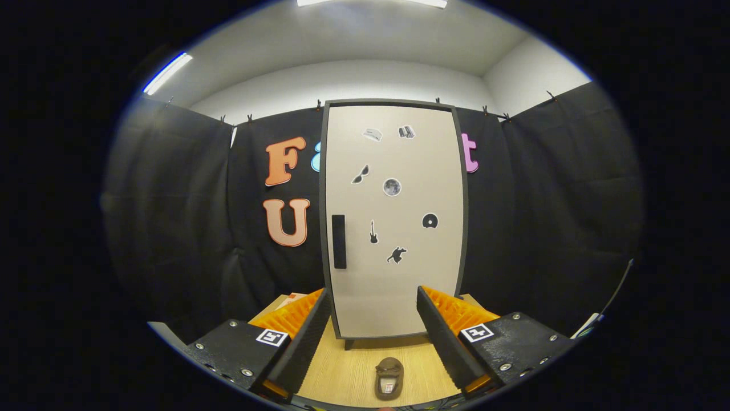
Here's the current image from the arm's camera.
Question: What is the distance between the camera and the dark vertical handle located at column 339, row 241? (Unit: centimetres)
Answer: Approx. 40.6 cm

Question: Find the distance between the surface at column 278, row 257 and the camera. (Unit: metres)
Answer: Approx. 0.975 m

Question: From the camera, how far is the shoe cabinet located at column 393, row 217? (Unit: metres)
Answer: Approx. 0.422 m

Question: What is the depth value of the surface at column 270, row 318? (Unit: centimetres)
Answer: Approx. 8.3 cm

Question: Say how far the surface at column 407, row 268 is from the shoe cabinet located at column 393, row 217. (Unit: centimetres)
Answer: Approx. 14.8 cm

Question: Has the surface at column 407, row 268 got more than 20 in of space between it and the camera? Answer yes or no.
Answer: No

